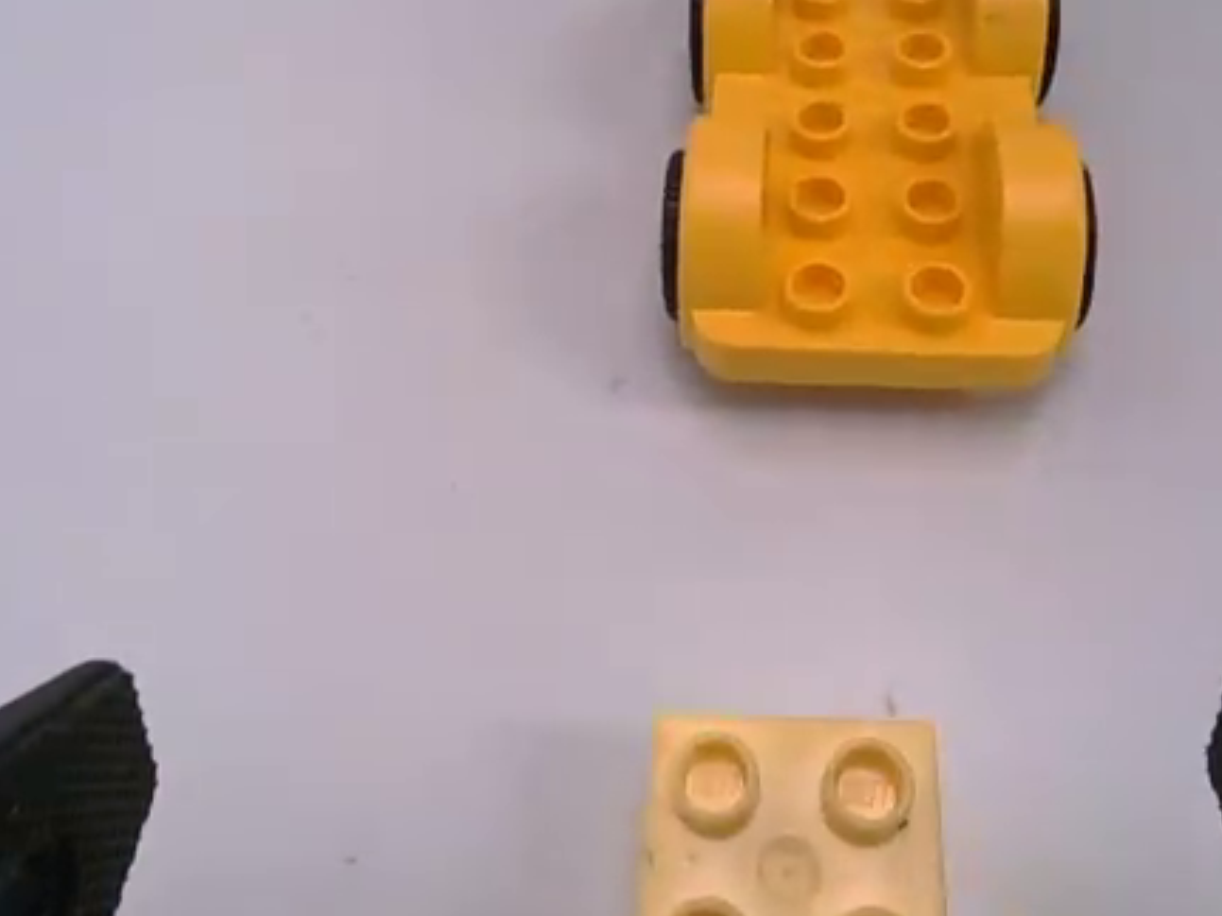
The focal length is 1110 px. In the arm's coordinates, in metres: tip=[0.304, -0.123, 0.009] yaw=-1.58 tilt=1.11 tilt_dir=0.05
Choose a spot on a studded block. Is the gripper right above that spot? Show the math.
Studded block: pixel (792, 869)
Spot straight below the gripper: (714, 798)
Offset right in the image ≈ 0.008 m
Offset up in the image ≈ -0.007 m
Image right, in the arm's axes = (cos(yaw), sin(yaw)) = (cos(-1.58), sin(-1.58)) = (-0.009, -1.000)
Image up, in the arm's axes = (-sin(yaw), cos(yaw)) = (1.000, -0.009)
Move = offset right · image right + offset up · image up = 0.008 · (-0.009, -1.000) + (-0.007) · (1.000, -0.009) = (-0.007, -0.008) m
Target = tip + move = (0.304, -0.123) + (-0.007, -0.008) = (0.297, -0.131) m
Length of the move = √((-0.007)² + (-0.008)²) = 0.011 m
Lined up (within 0.02 m)? 0.011 < 0.02, so yes
